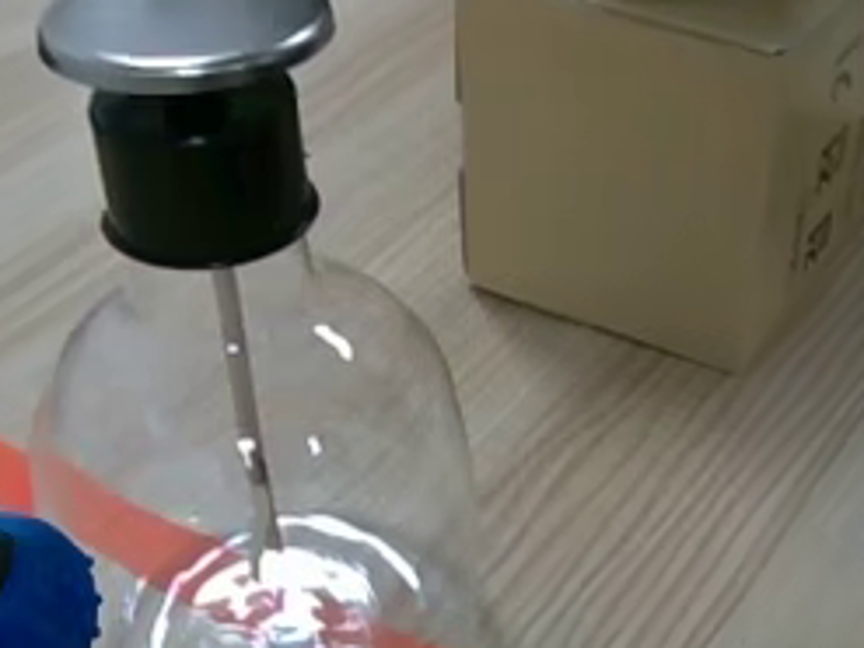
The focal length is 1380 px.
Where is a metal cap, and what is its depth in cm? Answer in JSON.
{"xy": [190, 26], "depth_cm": 22.6}
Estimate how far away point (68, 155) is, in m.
0.503
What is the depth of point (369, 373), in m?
0.271
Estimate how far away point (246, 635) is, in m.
0.283
